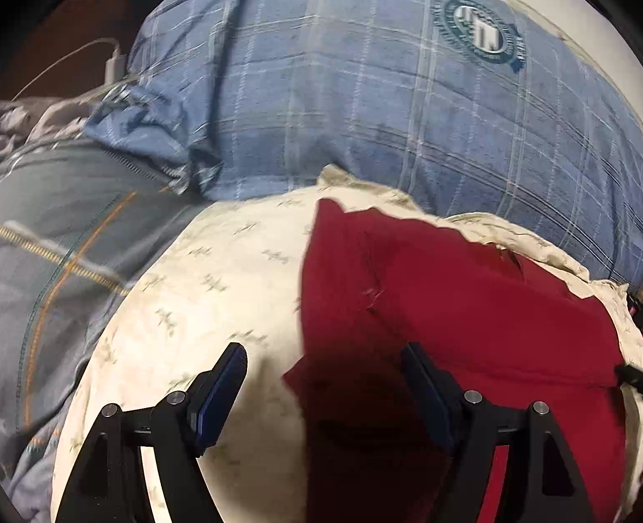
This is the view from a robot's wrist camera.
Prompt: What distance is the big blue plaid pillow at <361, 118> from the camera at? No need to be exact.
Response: 26 cm

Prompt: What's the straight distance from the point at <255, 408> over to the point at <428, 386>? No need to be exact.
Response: 9 cm

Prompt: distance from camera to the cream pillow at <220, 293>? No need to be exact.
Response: 17 cm

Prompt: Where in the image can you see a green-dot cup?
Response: I can't find the green-dot cup in this picture.

